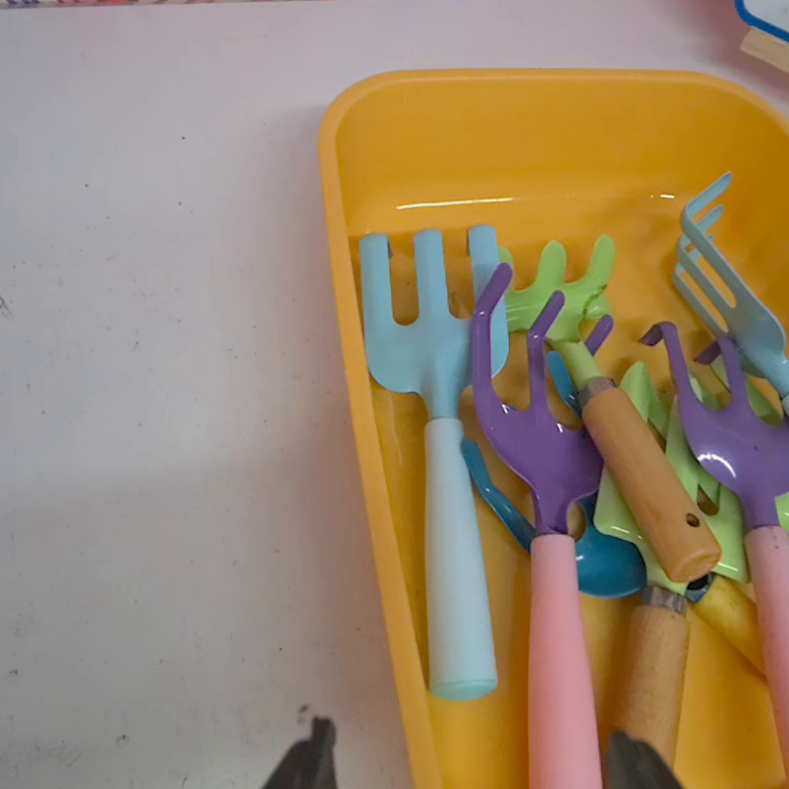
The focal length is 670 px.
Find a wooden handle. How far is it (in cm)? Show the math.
Location: (664, 508)
Opposite edges: (591, 382), (701, 575)
Size in pixels = √((701 − 591)² + (575 − 382)²) = 222 px
True size ≈ 9.0 cm
Distance from the camera = focal length × true size ÷ size in pixels = 670 × 9.0 ÷ 222 = 27.2 cm
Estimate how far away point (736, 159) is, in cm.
37.5
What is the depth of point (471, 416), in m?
0.298
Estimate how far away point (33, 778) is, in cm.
22.2
